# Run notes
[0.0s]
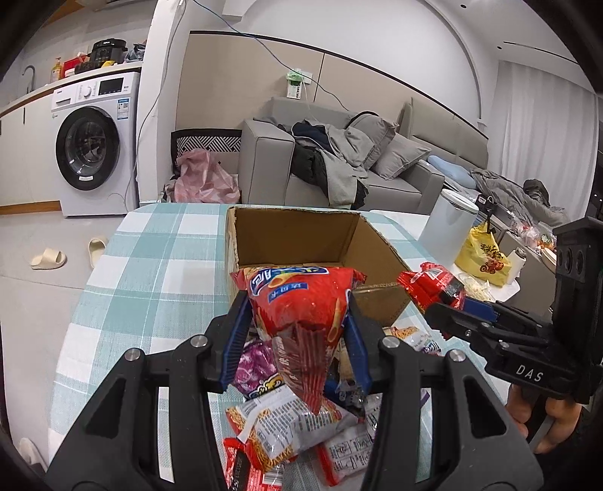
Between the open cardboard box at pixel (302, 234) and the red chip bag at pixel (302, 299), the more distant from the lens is the open cardboard box.
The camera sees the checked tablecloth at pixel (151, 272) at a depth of 14.2 inches.
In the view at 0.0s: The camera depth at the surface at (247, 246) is 15.4 inches.
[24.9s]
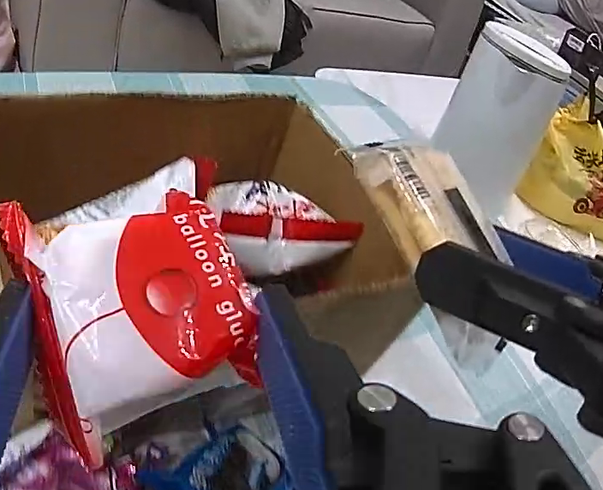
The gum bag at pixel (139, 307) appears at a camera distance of 4.3 inches.
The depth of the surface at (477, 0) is 72.4 inches.
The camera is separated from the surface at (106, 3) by 45.5 inches.
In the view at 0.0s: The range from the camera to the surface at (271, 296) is 3.9 inches.
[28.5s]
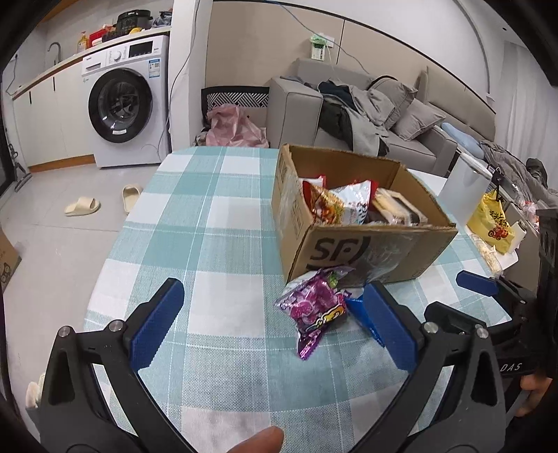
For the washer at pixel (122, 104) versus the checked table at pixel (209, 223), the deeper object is the washer.
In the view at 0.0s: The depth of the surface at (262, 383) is 8.5 inches.
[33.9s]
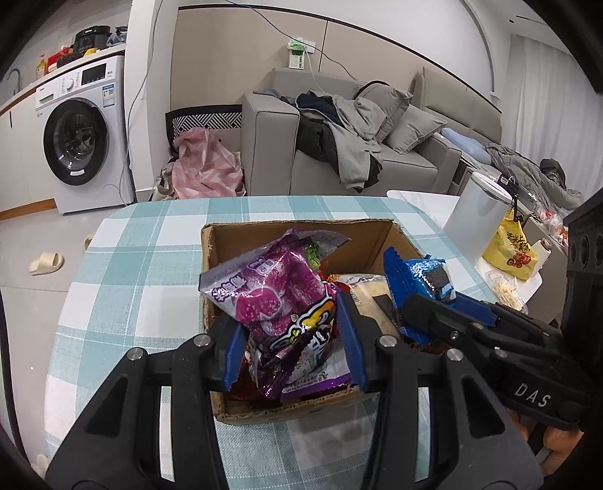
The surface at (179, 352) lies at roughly 2.6 inches from the camera.
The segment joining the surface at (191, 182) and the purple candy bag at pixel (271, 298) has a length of 60.6 inches.
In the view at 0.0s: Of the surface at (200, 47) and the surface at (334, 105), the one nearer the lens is the surface at (200, 47).
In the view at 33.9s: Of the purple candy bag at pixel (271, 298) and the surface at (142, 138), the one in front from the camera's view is the purple candy bag at pixel (271, 298).
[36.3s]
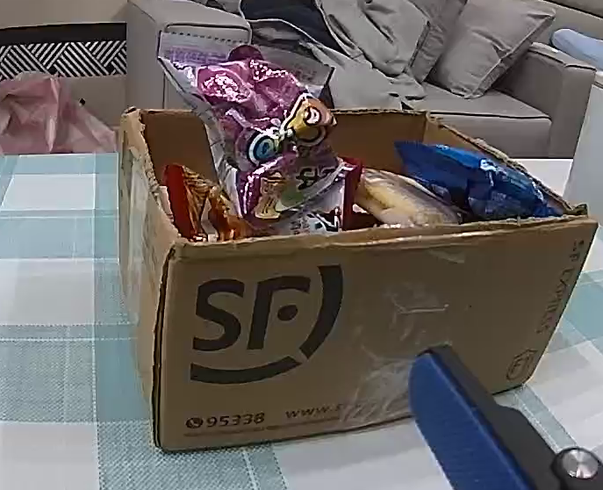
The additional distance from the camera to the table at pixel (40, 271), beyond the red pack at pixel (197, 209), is 4.9 inches.
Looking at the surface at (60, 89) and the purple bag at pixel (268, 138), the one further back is the surface at (60, 89).
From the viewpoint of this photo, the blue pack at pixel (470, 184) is 11.5 inches away.
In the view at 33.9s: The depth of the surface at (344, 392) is 4.9 inches.
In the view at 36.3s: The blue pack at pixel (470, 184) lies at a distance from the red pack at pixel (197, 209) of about 6.0 inches.
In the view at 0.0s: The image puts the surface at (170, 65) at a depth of 42.9 inches.
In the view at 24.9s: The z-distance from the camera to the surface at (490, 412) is 16.0 inches.
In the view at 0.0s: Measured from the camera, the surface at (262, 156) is 48.8 inches away.
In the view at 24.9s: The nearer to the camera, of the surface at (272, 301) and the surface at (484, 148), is the surface at (272, 301).
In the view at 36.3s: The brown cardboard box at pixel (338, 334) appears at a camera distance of 9.5 inches.
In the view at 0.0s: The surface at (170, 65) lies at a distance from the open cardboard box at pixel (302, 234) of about 63.4 inches.
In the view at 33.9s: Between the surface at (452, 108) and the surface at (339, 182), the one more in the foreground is the surface at (339, 182).
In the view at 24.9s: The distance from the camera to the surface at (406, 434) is 3.0 inches.
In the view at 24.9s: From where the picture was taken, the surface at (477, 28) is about 77.0 inches away.
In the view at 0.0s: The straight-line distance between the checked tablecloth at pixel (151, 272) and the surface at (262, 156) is 40.2 inches.
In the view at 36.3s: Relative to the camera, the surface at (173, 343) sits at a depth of 8.6 inches.
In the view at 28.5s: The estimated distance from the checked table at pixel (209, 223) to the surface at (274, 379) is 10.3 inches.
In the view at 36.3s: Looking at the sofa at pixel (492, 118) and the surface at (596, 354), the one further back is the sofa at pixel (492, 118).
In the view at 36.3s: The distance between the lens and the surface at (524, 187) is 11.8 inches.
